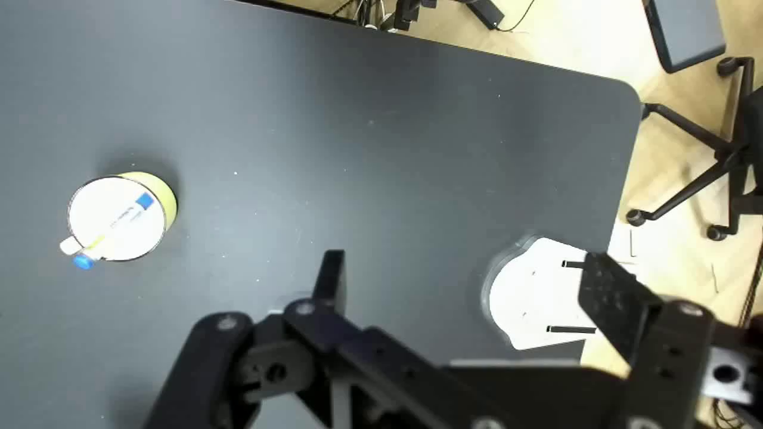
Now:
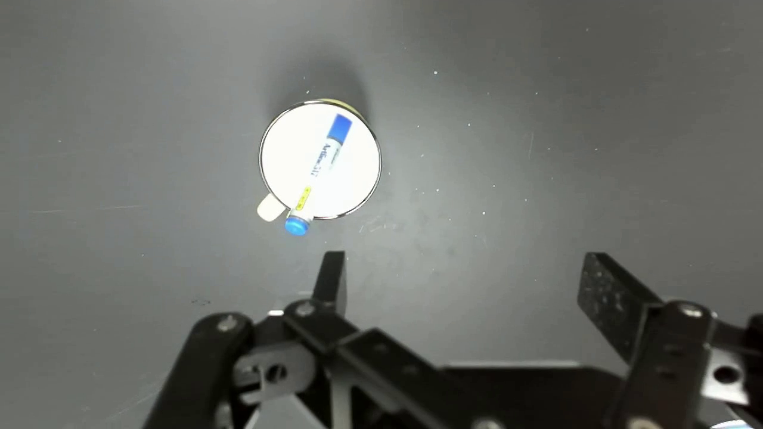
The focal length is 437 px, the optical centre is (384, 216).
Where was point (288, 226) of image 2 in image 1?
[76, 261]
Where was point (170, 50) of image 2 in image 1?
[24, 110]
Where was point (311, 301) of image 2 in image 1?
on the gripper
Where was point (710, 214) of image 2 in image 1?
[420, 310]
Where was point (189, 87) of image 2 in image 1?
[33, 140]
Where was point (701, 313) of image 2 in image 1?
on the gripper
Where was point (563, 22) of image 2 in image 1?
[328, 162]
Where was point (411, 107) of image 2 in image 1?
[212, 193]
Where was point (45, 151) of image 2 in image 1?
out of view
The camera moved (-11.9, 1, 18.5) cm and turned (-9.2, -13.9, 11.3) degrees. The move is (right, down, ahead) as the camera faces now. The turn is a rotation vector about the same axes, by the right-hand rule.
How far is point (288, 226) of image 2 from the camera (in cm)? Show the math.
In image 1: (76, 261)
Lens distortion: small
With the camera's turn undone = (76, 261) rotated by (9.2, 13.9, -11.3) degrees = (222, 232)
Disparity in x = 222 - 288 = -66 px
Pixels from centre = 222 - 384 = -162 px
Depth = (focal length * move right - pixels from centre * move ahead) / disparity = (437 * (-11.9) - (-162) * 18.5) / (-66) = (-5200.3 - (-2997)) / (-66) = -2203.3 / (-66) = 33.4 cm
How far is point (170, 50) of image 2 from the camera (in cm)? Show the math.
In image 1: (24, 110)
Lens distortion: small
With the camera's turn undone = (24, 110) rotated by (9.2, 13.9, -11.3) degrees = (148, 111)
Disparity in y = 111 - 50 = 61 px
Pixels from centre = 111 - 216 = -105 px
Depth = (focal length * move down - pixels from centre * move ahead) / disparity = (437 * 1 - (-105) * 18.5) / 61 = (437 - (-1942.5)) / 61 = 2379.5 / 61 = 39.0 cm
